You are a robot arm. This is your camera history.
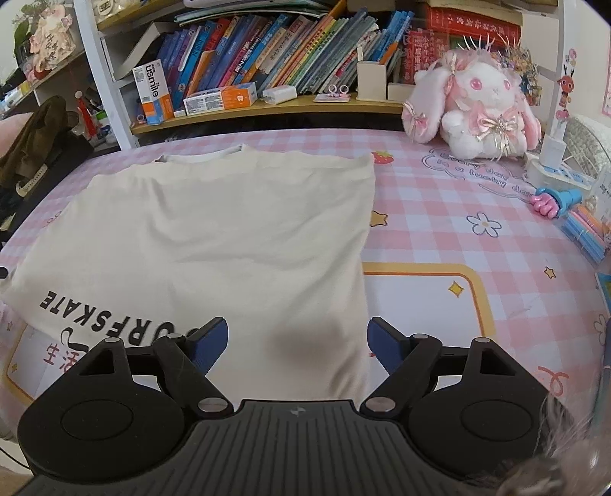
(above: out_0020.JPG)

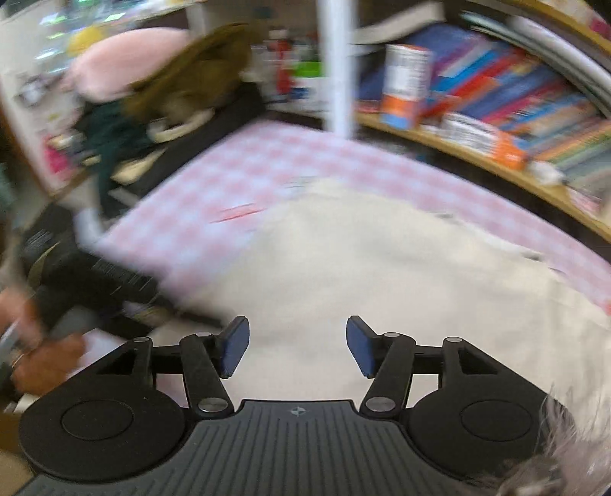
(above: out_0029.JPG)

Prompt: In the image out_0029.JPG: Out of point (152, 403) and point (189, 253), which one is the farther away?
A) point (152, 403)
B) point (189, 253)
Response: B

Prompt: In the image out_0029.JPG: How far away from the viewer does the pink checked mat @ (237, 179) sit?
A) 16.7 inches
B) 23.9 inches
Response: A

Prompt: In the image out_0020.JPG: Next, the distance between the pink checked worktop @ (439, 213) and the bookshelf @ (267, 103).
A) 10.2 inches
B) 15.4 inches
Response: B

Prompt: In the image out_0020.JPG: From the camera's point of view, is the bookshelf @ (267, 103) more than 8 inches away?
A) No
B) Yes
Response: B

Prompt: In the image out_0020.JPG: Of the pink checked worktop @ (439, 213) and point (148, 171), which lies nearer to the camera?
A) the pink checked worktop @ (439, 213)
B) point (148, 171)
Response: A

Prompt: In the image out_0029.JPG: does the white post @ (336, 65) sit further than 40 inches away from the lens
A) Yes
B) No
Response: B

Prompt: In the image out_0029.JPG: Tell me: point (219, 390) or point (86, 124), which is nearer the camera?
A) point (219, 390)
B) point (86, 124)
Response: A

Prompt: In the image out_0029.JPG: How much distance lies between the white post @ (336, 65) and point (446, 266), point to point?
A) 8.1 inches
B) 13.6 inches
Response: B

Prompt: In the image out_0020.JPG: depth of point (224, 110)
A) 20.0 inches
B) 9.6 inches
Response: A

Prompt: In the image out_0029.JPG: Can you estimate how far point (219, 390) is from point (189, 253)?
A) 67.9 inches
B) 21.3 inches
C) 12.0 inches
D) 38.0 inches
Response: C

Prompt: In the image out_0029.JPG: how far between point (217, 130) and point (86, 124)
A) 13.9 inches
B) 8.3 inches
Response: A

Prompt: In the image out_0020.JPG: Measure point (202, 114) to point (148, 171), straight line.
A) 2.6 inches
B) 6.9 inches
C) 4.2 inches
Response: B

